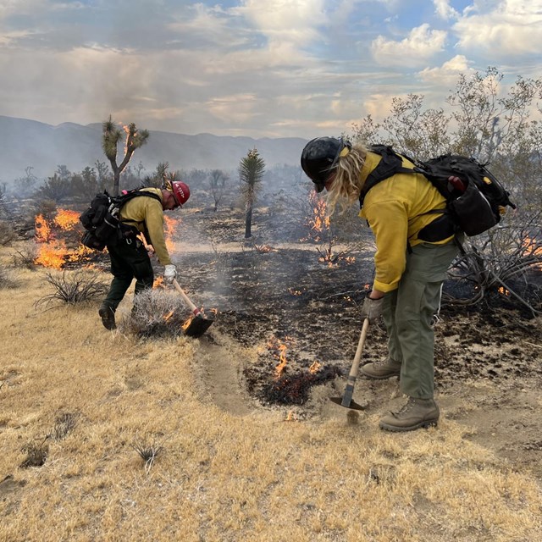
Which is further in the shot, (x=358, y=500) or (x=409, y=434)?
(x=409, y=434)

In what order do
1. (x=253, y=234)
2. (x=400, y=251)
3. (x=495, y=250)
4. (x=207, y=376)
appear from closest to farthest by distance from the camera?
(x=400, y=251)
(x=207, y=376)
(x=495, y=250)
(x=253, y=234)

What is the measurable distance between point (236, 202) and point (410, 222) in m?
20.9

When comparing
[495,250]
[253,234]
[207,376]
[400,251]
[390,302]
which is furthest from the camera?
[253,234]

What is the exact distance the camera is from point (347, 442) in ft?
9.01

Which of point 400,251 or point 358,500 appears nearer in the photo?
point 358,500

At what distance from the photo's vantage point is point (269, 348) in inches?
176

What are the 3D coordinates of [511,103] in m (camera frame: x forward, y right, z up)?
(6.29, 3.75, 2.61)

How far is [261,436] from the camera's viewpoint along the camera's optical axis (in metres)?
2.84

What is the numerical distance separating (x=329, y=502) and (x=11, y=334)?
4213mm

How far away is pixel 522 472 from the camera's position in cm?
235

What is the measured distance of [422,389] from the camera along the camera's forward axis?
2893 millimetres

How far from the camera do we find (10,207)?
74.1 feet

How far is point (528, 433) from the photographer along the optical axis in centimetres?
275

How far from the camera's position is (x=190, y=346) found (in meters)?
4.29

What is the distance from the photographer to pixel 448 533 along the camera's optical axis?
198cm

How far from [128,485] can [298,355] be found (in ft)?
7.48

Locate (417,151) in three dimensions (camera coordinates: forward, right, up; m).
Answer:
(6.44, 2.35, 1.92)

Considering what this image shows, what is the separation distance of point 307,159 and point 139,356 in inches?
107

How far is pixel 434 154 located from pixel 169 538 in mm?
6230

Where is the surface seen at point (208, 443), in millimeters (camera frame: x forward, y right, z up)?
(2760, -427, -1182)

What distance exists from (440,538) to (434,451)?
72 centimetres

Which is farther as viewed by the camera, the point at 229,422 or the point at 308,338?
the point at 308,338
